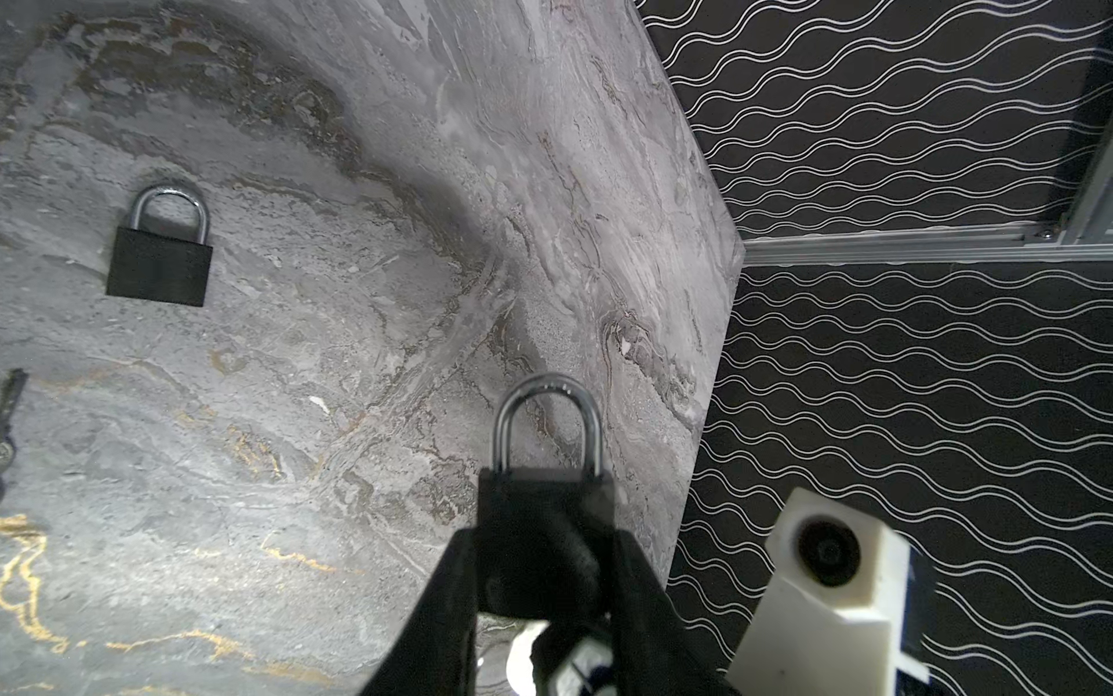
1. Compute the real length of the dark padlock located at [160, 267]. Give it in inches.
Approximately 2.0 in.
